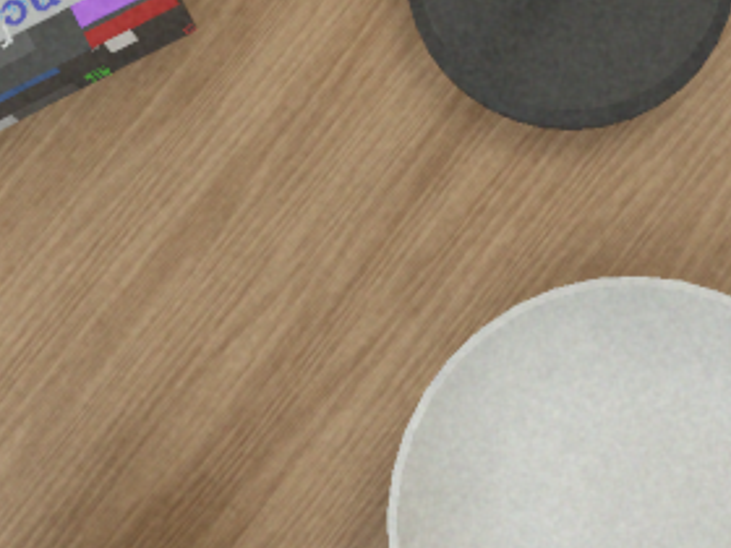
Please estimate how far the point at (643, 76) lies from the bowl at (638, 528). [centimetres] Just about 15.7 centimeters.
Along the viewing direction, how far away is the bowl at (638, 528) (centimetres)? 68.6 centimeters, roughly.
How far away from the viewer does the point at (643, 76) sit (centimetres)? It's about 68.9 centimeters away.
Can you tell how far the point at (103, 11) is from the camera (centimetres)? It's roughly 68.6 centimeters from the lens.
